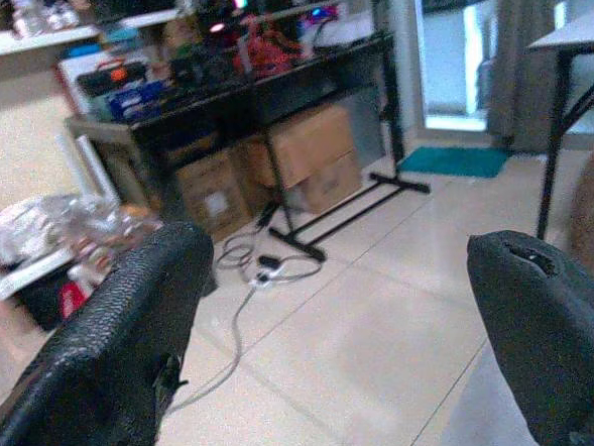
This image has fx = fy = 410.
| the point at x=172, y=289 depth | 7 cm |
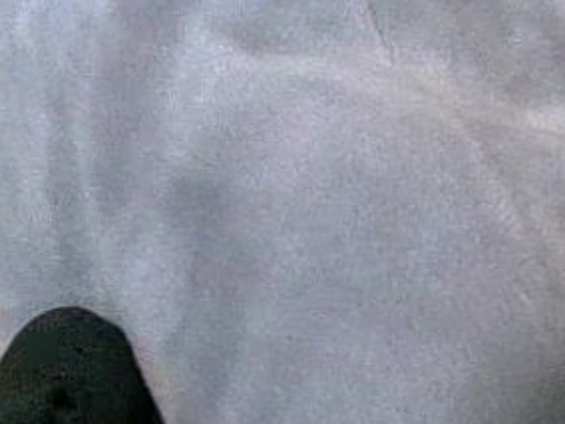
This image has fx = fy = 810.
| the pillow at pixel x=333, y=219 depth | 7 cm |
